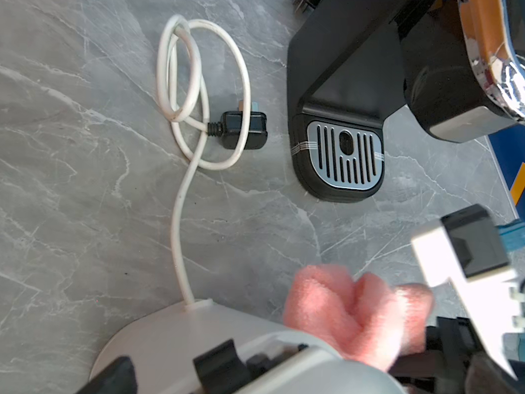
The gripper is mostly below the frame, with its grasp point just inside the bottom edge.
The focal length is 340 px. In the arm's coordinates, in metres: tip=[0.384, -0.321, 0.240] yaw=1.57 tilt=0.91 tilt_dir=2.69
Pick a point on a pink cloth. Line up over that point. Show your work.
Pink cloth: pixel (366, 317)
Spot straight below the gripper: (175, 327)
Error right in the picture ≈ 0.090 m
Error up in the picture ≈ 0.010 m
Picture right, in the arm's axes = (cos(yaw), sin(yaw)) = (cos(1.57), sin(1.57)) = (0.001, 1.000)
Picture up, in the arm's axes = (-sin(yaw), cos(yaw)) = (-1.000, 0.001)
Move = error right * picture right + error up * picture up = 0.090 * (0.001, 1.000) + 0.010 * (-1.000, 0.001) = (-0.010, 0.090) m
Target = tip + move = (0.384, -0.321) + (-0.010, 0.090) = (0.374, -0.231) m
Length of the move = sqrt((-0.010)^2 + 0.090^2) = 0.091 m
Already lined up (within 0.02 m)? 0.091 >= 0.02, so no
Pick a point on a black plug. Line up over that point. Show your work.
Black plug: pixel (223, 130)
Spot straight below the gripper: (175, 327)
Error right in the picture ≈ 0.020 m
Error up in the picture ≈ 0.163 m
Picture right, in the arm's axes = (cos(yaw), sin(yaw)) = (cos(1.57), sin(1.57)) = (0.001, 1.000)
Picture up, in the arm's axes = (-sin(yaw), cos(yaw)) = (-1.000, 0.001)
Move = error right * picture right + error up * picture up = 0.020 * (0.001, 1.000) + 0.163 * (-1.000, 0.001) = (-0.163, 0.020) m
Target = tip + move = (0.384, -0.321) + (-0.163, 0.020) = (0.221, -0.301) m
Length of the move = sqrt((-0.163)^2 + 0.020^2) = 0.164 m
Already lined up (within 0.02 m)? 0.164 >= 0.02, so no
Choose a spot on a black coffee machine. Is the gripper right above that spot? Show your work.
Black coffee machine: pixel (442, 28)
Spot straight below the gripper: (175, 327)
Error right in the picture ≈ 0.118 m
Error up in the picture ≈ 0.181 m
Picture right, in the arm's axes = (cos(yaw), sin(yaw)) = (cos(1.57), sin(1.57)) = (0.001, 1.000)
Picture up, in the arm's axes = (-sin(yaw), cos(yaw)) = (-1.000, 0.001)
Move = error right * picture right + error up * picture up = 0.118 * (0.001, 1.000) + 0.181 * (-1.000, 0.001) = (-0.181, 0.118) m
Target = tip + move = (0.384, -0.321) + (-0.181, 0.118) = (0.203, -0.203) m
Length of the move = sqrt((-0.181)^2 + 0.118^2) = 0.216 m
Lined up (within 0.02 m)? 0.216 >= 0.02, so no
